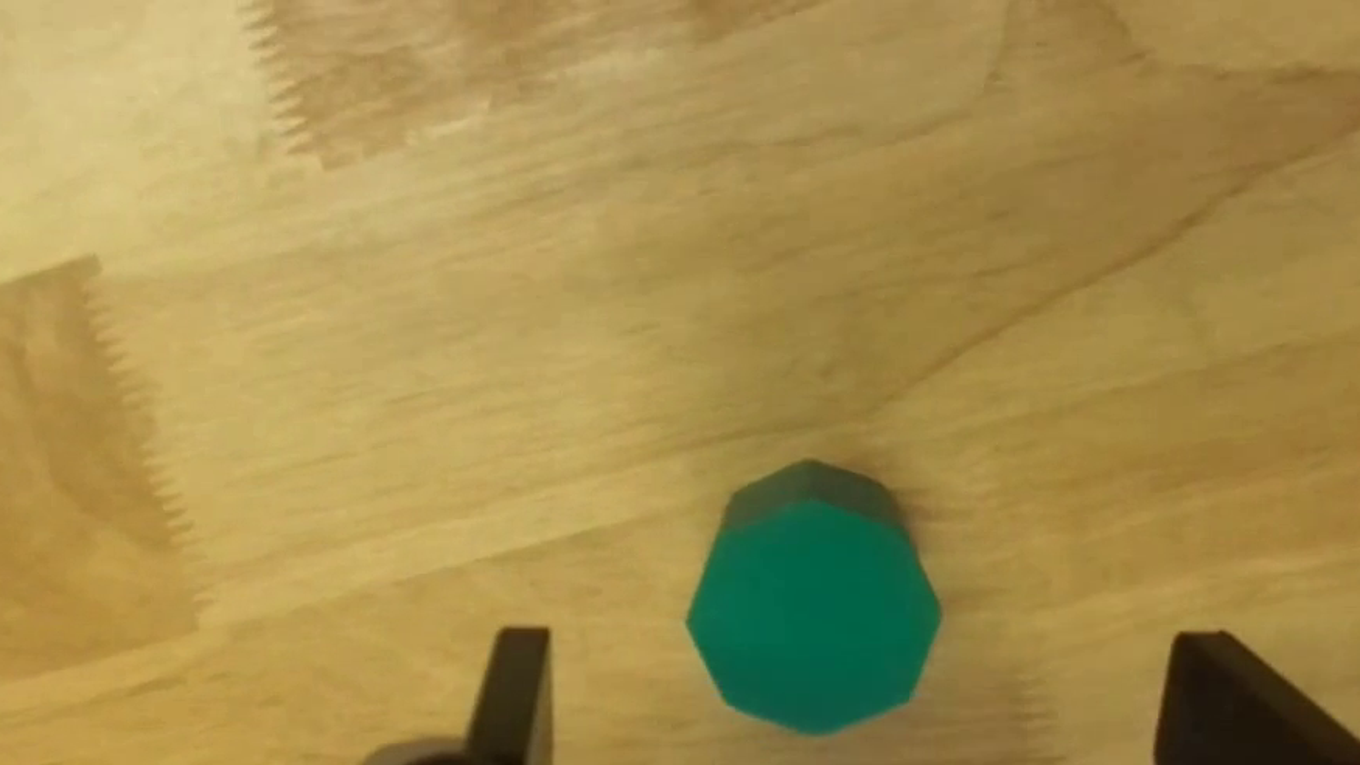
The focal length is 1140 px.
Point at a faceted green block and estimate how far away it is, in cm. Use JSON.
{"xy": [812, 622], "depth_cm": 17.8}
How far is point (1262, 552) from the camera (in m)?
0.204
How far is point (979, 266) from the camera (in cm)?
20.1
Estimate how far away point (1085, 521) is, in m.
0.207
